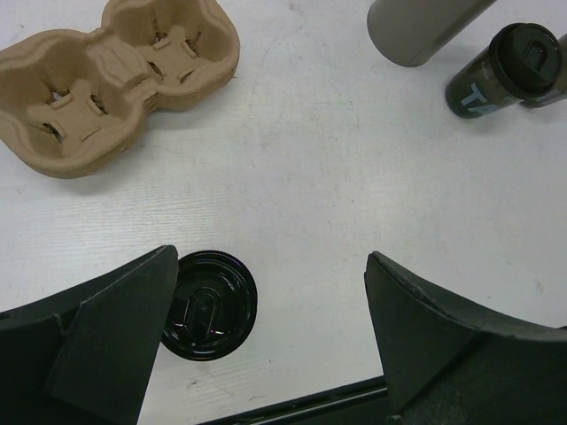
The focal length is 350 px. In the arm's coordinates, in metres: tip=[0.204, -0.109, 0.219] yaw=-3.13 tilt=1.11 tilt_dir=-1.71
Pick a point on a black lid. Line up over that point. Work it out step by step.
Black lid: at (211, 316)
Spot straight below the gripper: (220, 272)
Gap right in the image ≈ -0.006 m
Gap up in the image ≈ -0.039 m
Image right, in the arm's axes = (cos(yaw), sin(yaw)) = (cos(-3.13), sin(-3.13)) = (-1.000, -0.012)
Image up, in the arm's axes = (-sin(yaw), cos(yaw)) = (0.012, -1.000)
Move = gap right * image right + gap up * image up = -0.006 * (-1.000, -0.012) + (-0.039) * (0.012, -1.000) = (0.006, 0.039) m
New position = tip + move = (0.204, -0.109) + (0.006, 0.039) = (0.210, -0.070) m
Length of the move = sqrt(0.006^2 + 0.039^2) = 0.039 m
Lined up before moving (within 0.02 m)? 0.039 >= 0.02, so no
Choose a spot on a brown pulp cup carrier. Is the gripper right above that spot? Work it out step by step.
Brown pulp cup carrier: at (80, 92)
Spot straight below the gripper: (220, 272)
Gap right in the image ≈ -0.134 m
Gap up in the image ≈ 0.157 m
Image right, in the arm's axes = (cos(yaw), sin(yaw)) = (cos(-3.13), sin(-3.13)) = (-1.000, -0.012)
Image up, in the arm's axes = (-sin(yaw), cos(yaw)) = (0.012, -1.000)
Move = gap right * image right + gap up * image up = -0.134 * (-1.000, -0.012) + 0.157 * (0.012, -1.000) = (0.136, -0.155) m
New position = tip + move = (0.204, -0.109) + (0.136, -0.155) = (0.340, -0.264) m
Length of the move = sqrt(0.136^2 + (-0.155)^2) = 0.206 m
Lined up (within 0.02 m)? 0.206 >= 0.02, so no
